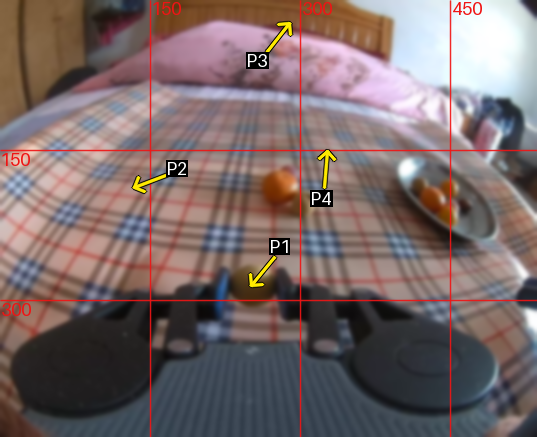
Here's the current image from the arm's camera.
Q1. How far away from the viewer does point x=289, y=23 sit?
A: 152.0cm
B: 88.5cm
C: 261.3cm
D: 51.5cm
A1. A

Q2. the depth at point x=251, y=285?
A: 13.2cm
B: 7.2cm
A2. A

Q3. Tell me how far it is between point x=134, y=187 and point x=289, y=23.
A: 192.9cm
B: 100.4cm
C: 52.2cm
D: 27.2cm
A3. A

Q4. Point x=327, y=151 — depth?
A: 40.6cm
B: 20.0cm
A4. A

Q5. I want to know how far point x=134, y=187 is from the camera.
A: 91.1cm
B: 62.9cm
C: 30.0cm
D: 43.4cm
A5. C

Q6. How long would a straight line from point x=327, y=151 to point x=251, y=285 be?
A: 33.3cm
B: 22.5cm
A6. A

